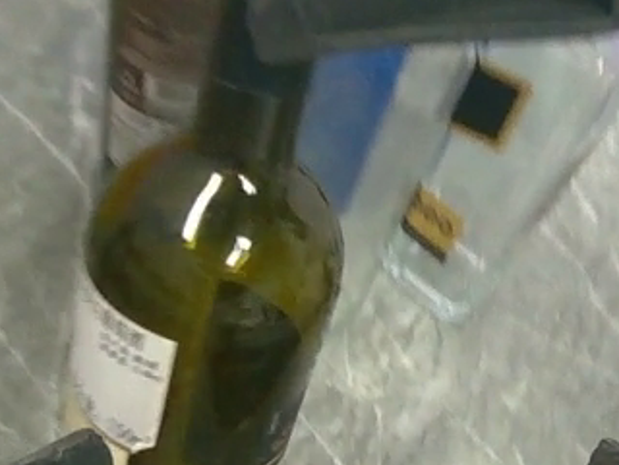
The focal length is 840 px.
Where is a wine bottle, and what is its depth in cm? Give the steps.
Position in the image: (215, 243)
Opposite edges: (86, 261), (334, 300)
Apparent size = √((334 − 86)² + (300 − 261)²) = 251 px
Actual size ≈ 6.8 cm
Depth = focal length × actual size ÷ apparent size = 840 × 6.8 ÷ 251 = 22.8 cm
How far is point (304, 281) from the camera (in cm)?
22.9
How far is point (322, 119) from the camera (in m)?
0.432
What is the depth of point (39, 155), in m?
0.472
